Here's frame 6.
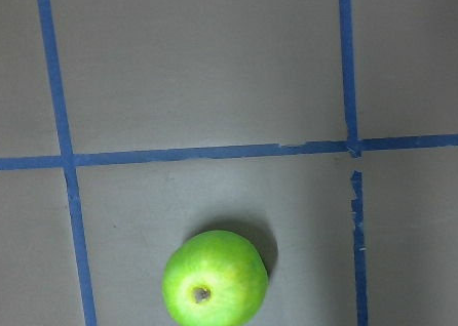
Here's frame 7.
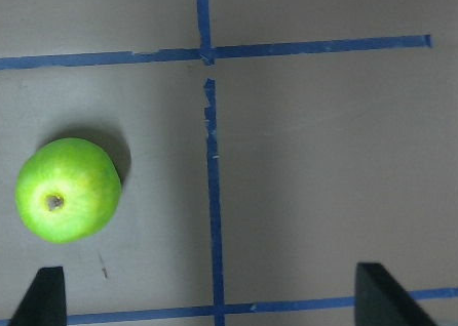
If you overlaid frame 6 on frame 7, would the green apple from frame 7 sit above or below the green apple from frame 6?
above
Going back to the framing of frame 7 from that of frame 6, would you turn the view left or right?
right
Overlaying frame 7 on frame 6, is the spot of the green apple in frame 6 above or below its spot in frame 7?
below
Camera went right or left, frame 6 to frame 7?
right
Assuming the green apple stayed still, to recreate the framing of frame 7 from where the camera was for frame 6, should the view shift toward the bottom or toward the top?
toward the bottom
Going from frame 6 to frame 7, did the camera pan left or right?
right
